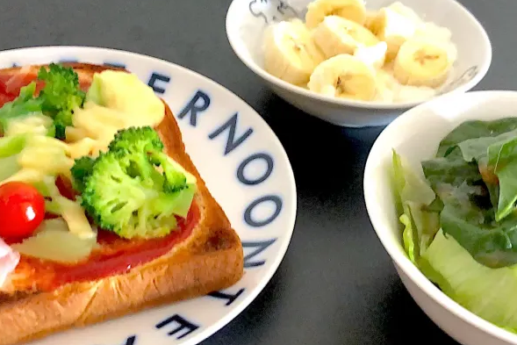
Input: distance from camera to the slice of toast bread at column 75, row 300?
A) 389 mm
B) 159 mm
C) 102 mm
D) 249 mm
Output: A
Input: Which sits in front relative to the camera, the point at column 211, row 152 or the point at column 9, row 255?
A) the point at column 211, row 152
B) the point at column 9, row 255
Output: B
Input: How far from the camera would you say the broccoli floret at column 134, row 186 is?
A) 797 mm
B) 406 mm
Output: B
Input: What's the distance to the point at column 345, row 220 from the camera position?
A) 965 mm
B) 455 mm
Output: B
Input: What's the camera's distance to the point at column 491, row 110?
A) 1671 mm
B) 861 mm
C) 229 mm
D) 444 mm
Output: D
